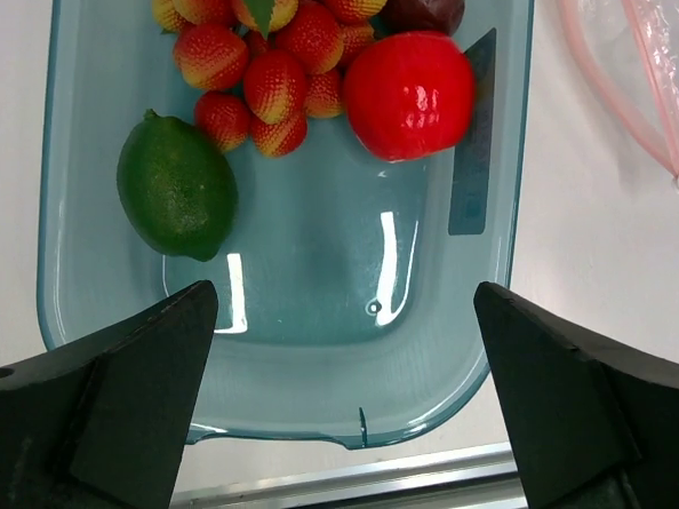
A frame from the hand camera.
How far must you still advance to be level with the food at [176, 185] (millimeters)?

101

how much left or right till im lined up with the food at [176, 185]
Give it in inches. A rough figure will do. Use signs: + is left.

4

